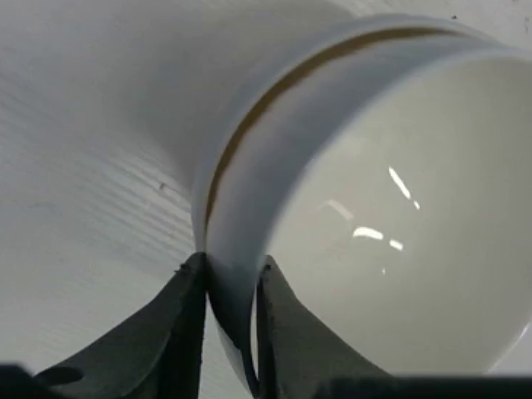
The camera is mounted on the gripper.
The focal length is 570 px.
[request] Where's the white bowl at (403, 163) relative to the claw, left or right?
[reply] right
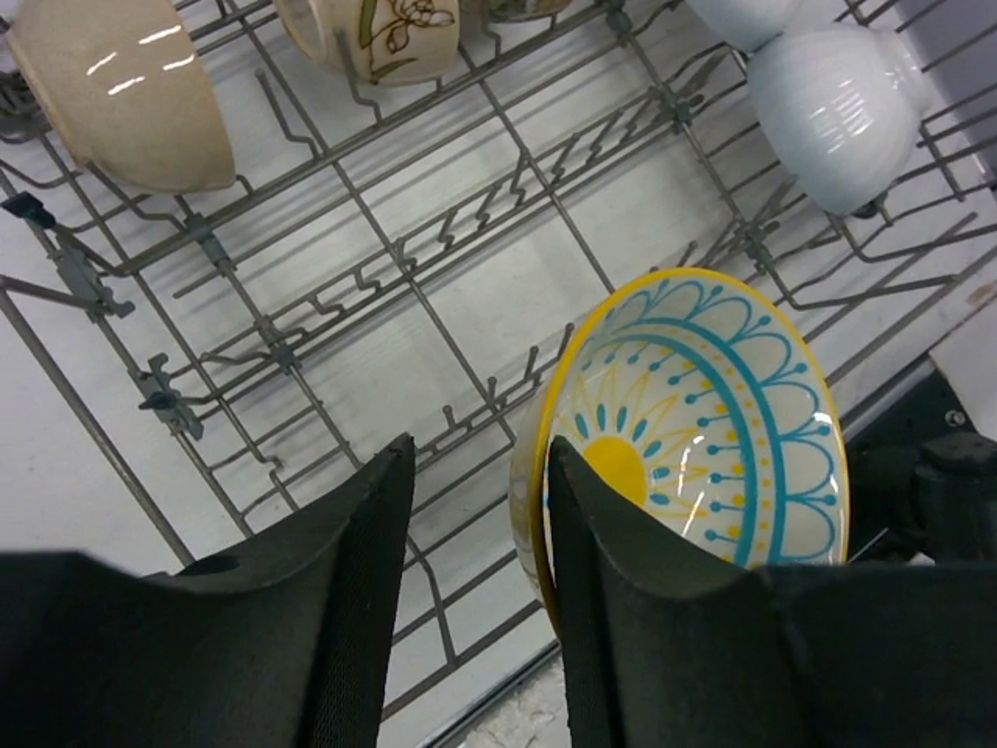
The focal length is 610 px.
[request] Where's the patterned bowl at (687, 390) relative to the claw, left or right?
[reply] right
